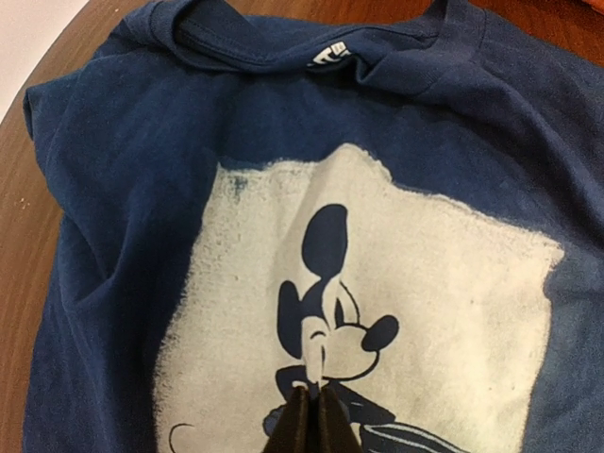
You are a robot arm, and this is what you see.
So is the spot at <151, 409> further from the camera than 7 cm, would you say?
yes
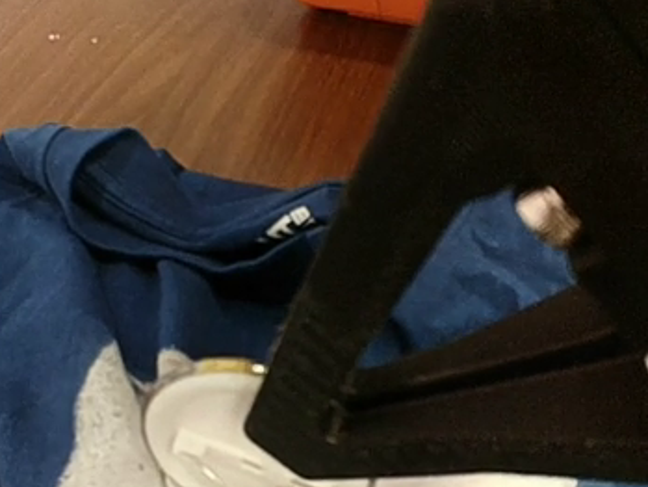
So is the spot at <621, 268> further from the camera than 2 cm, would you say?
yes
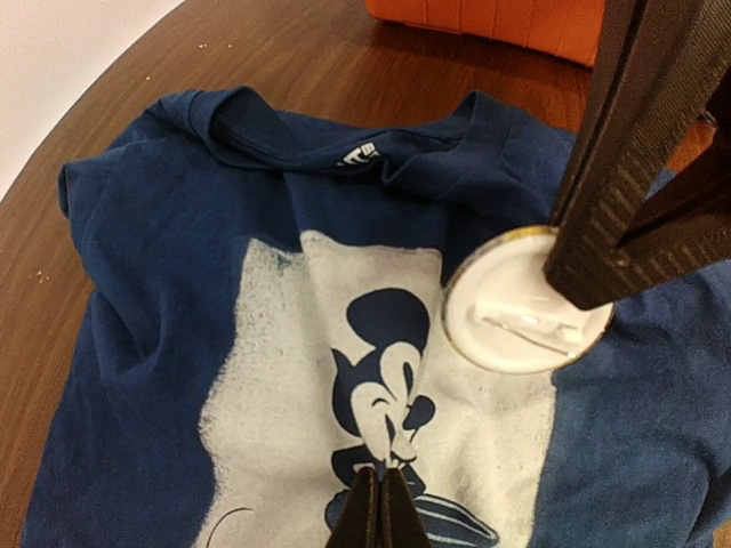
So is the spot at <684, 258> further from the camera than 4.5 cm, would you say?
yes
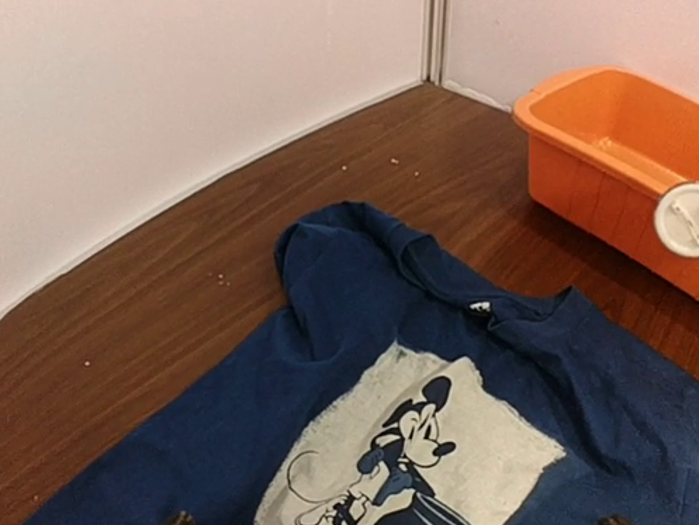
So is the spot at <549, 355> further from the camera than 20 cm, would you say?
yes
